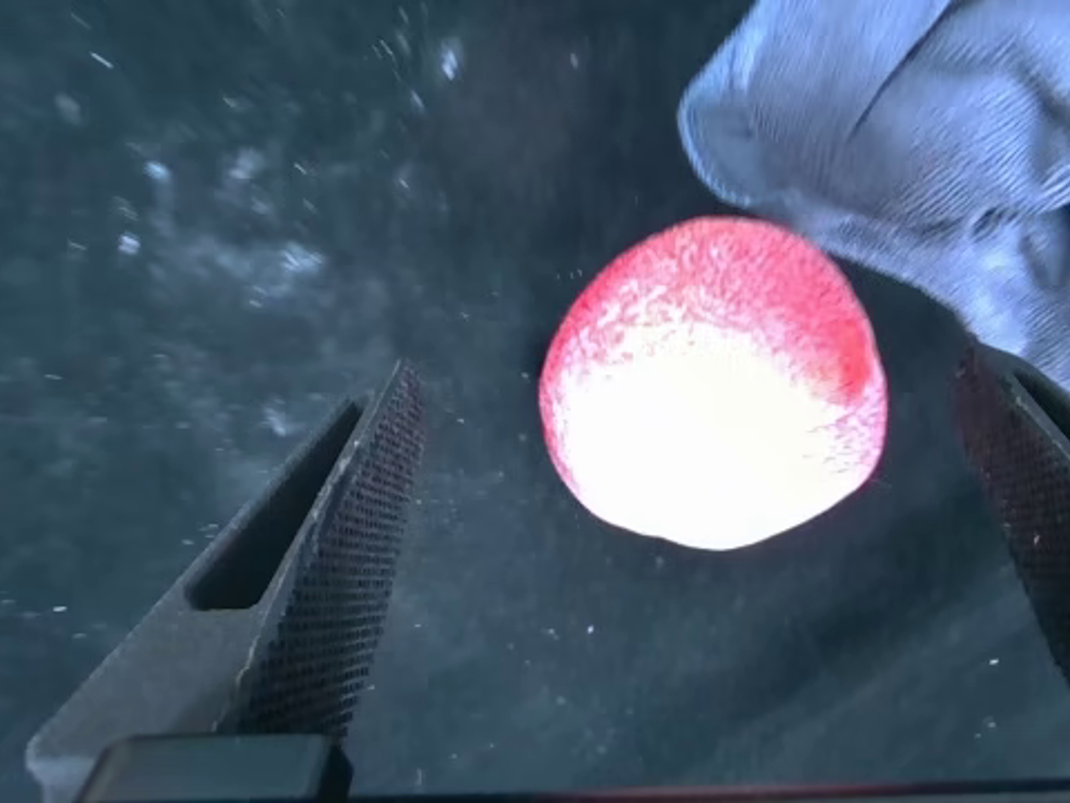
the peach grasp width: 6 cm.
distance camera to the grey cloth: 13 cm.
